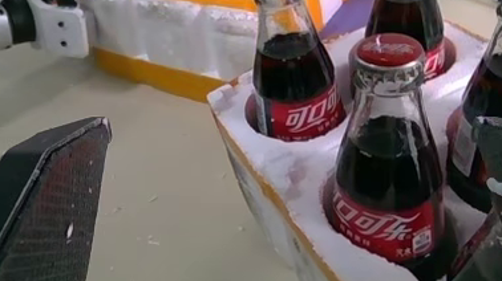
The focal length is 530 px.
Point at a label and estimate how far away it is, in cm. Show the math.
Position in the image: (400, 236)
Edges: (337, 220), (437, 229)
Size in the image = sqrt((437 - 337)^2 + (229 - 220)^2) = 100 px
True size: about 4.2 cm
Distance = focal length * true size / size in the image = 530 * 4.2 / 100 = 22.3 cm
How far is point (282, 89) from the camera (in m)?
0.284
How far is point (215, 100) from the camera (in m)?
0.320
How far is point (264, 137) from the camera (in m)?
0.292
